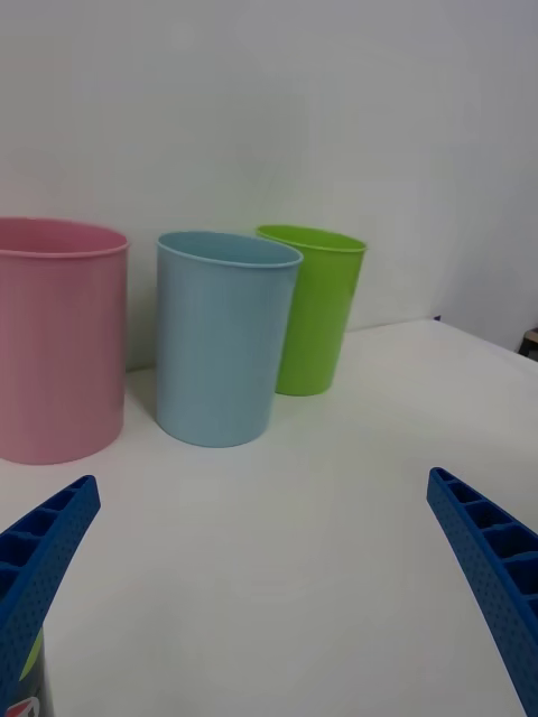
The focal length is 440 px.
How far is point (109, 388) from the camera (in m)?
0.464
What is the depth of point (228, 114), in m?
0.575
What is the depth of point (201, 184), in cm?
59.3
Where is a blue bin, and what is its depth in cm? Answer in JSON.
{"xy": [221, 319], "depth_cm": 44.7}
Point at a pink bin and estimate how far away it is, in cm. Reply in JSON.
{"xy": [62, 305], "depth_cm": 38.5}
